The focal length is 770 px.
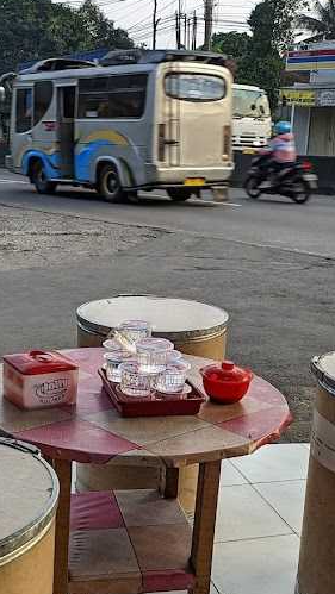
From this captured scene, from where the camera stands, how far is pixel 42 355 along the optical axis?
241 cm

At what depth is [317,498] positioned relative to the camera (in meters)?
2.61

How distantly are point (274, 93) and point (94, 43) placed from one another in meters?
12.3

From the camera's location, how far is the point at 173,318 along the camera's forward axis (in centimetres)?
334

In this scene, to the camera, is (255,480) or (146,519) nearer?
(146,519)

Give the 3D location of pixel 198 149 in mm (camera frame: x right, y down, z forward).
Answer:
(642, -3063, 16095)

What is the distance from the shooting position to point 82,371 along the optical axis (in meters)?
2.68

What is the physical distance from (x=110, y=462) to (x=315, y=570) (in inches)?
41.2

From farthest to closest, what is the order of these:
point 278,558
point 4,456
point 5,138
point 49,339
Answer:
point 5,138
point 49,339
point 278,558
point 4,456

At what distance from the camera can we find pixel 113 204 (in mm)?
16847

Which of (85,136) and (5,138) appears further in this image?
(5,138)

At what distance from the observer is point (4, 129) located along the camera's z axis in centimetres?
4221

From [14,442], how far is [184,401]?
57 centimetres

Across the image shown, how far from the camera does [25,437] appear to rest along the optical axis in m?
2.10

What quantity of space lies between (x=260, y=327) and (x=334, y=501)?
414 centimetres

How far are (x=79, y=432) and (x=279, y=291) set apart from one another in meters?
6.14

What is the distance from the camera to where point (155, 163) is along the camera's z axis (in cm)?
1561

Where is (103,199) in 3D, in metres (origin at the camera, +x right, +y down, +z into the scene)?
(-1.48, -2.24, 17.77)

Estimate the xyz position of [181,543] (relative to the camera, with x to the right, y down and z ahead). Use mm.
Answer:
(48, 831, 2585)

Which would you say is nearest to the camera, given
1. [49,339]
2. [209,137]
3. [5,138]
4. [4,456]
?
[4,456]

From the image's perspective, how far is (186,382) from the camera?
2426 mm

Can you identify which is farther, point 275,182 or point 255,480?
point 275,182

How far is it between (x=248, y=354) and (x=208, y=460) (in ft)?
12.5
